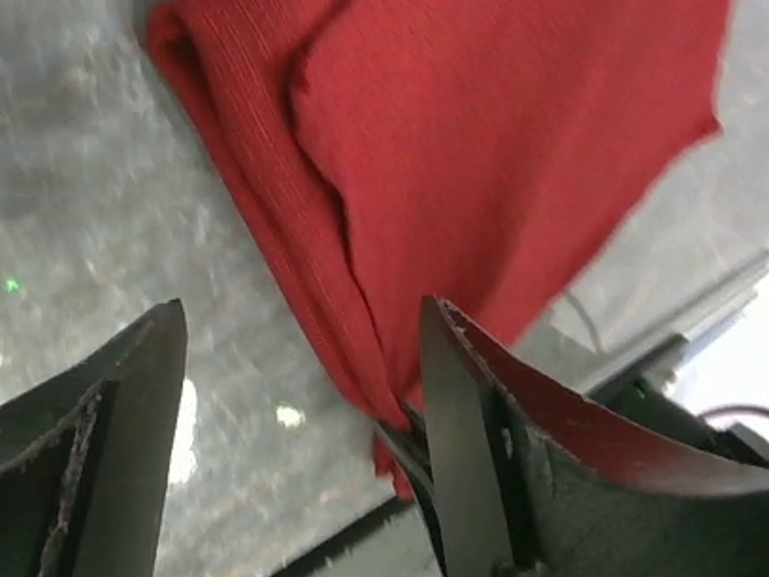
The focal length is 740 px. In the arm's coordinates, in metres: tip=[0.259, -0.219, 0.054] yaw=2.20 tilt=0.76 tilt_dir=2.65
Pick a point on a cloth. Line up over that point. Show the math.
Cloth: pixel (438, 78)
Spot straight below the gripper: (171, 221)
Gap right in the picture ≈ 0.082 m
Gap up in the picture ≈ 0.018 m
Picture right, in the arm's axes = (cos(yaw), sin(yaw)) = (cos(2.20), sin(2.20)) = (-0.589, 0.808)
Picture up, in the arm's axes = (-sin(yaw), cos(yaw)) = (-0.808, -0.589)
Move = gap right × picture right + gap up × picture up = 0.082 × (-0.589, 0.808) + 0.018 × (-0.808, -0.589) = (-0.063, 0.056) m
New position = tip + move = (0.259, -0.219) + (-0.063, 0.056) = (0.196, -0.163) m
Distance to move = √((-0.063)² + 0.056²) = 0.084 m
Lined up already (within 0.02 m)? 0.084 ≥ 0.02, so no
